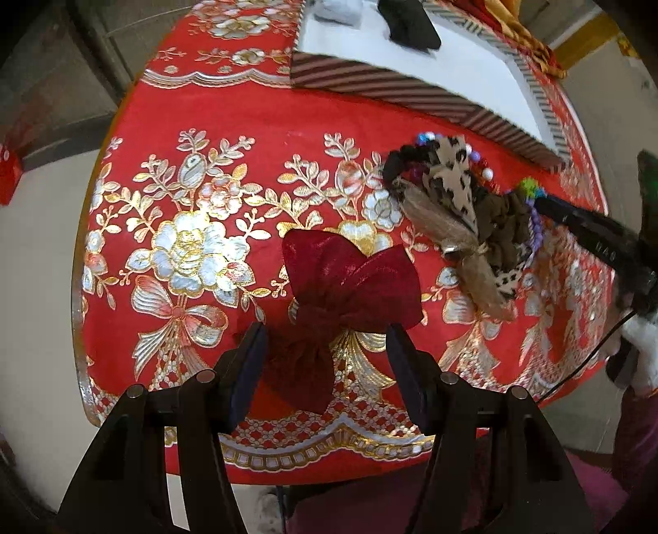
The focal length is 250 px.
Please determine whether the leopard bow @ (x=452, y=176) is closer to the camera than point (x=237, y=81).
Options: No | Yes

Yes

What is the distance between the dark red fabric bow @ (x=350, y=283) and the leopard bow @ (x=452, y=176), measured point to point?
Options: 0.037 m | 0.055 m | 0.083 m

0.083 m

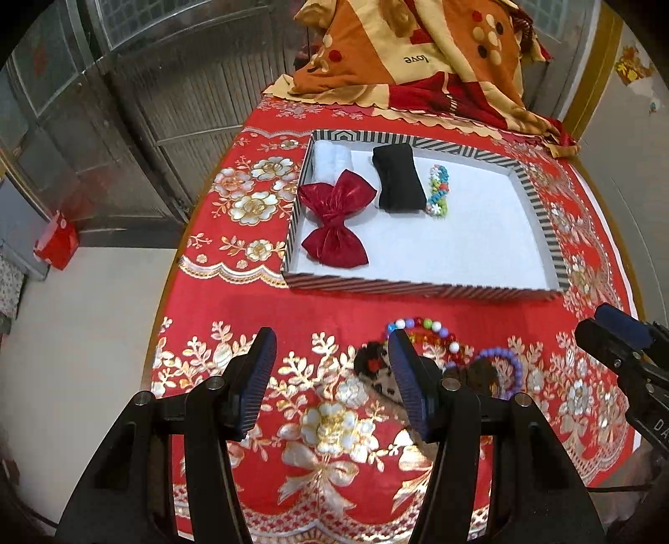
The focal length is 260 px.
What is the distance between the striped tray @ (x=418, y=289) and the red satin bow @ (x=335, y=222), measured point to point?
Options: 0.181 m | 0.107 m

0.107 m

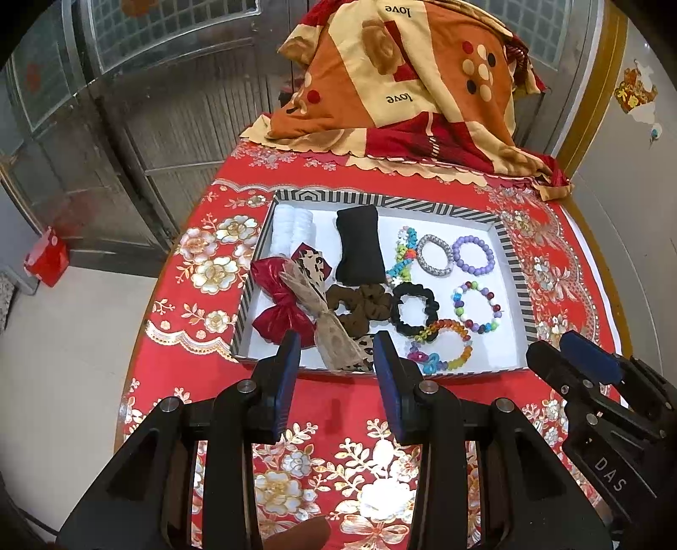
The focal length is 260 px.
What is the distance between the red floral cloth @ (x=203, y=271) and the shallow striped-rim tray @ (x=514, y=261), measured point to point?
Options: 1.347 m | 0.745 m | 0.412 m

0.412 m

